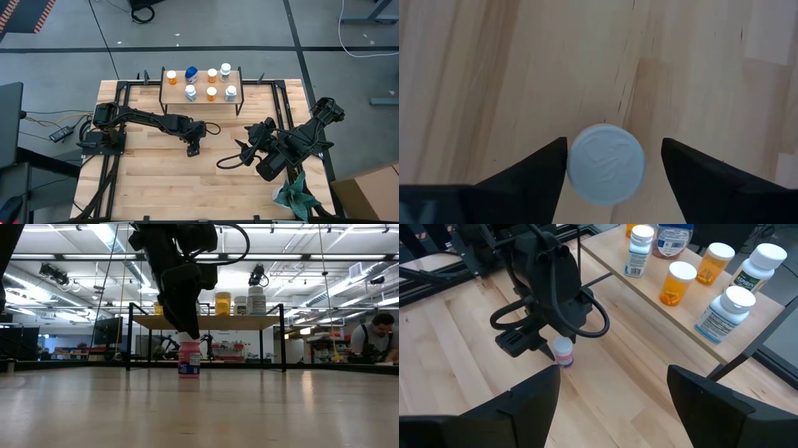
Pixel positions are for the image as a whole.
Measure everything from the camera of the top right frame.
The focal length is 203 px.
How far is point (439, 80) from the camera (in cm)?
16.8
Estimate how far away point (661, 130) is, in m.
0.18
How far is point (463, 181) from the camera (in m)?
0.17
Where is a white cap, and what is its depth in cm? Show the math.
Location: (606, 163)
Edge pixels: (606, 124), (606, 204)
Size in pixels = 204 - 124 = 80 px
Actual size: about 3.9 cm
Depth = focal length * actual size / size in pixels = 203 * 3.9 / 80 = 9.9 cm
